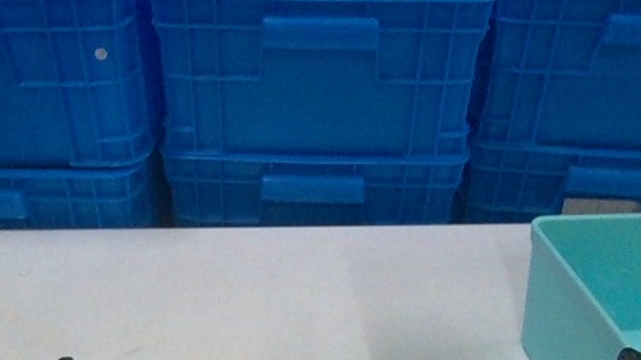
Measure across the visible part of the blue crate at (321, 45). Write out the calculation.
Real size ≈ 28.5 cm
Edges: (161, 45), (479, 45)
Apparent size = 479 - 161 = 318 px
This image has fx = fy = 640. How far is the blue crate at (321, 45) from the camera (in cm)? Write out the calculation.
Distance from the camera = focal length · real size / apparent size = 640 · 28.5 / 318 = 57.4 cm
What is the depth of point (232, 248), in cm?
57.7
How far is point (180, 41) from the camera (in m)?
0.572
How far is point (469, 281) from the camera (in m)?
0.534
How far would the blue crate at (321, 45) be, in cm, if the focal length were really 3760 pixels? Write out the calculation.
Distance from the camera = focal length · real size / apparent size = 3760 · 28.5 / 318 = 337.0 cm
